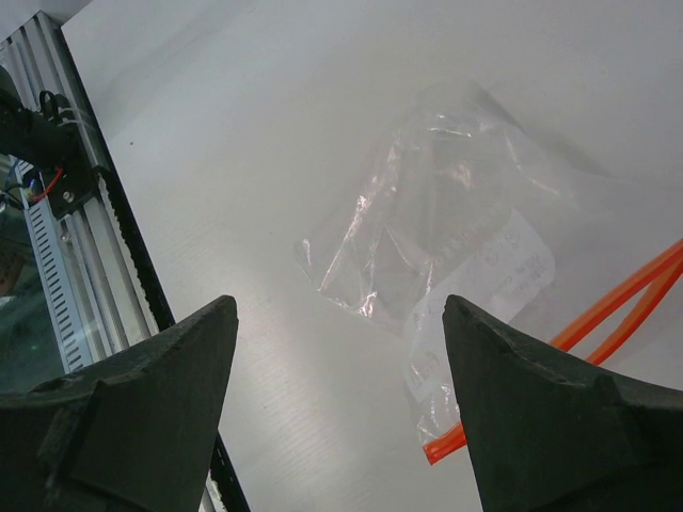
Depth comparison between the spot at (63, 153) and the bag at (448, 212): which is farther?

The spot at (63, 153) is deeper.

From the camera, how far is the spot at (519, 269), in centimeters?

Depth: 27.7 cm.

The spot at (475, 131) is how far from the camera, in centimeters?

Looks like 40.7 cm.

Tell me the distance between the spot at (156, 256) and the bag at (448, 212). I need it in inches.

Straight line: 13.1 in.

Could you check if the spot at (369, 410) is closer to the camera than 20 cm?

no

